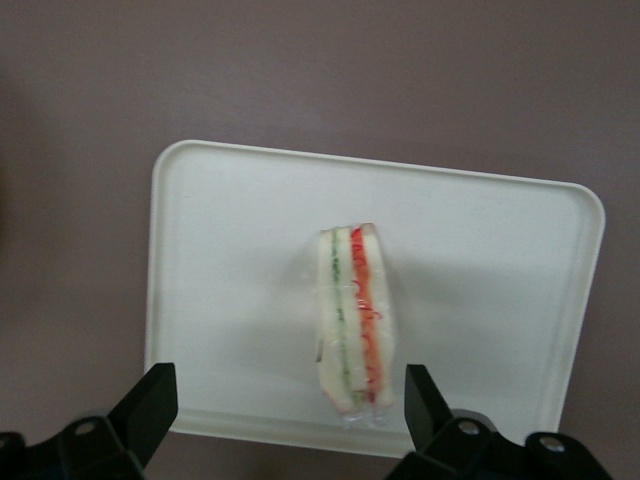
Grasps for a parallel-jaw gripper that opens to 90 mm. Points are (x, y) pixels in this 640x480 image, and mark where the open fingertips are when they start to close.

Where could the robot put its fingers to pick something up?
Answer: [[301, 352], [409, 339]]

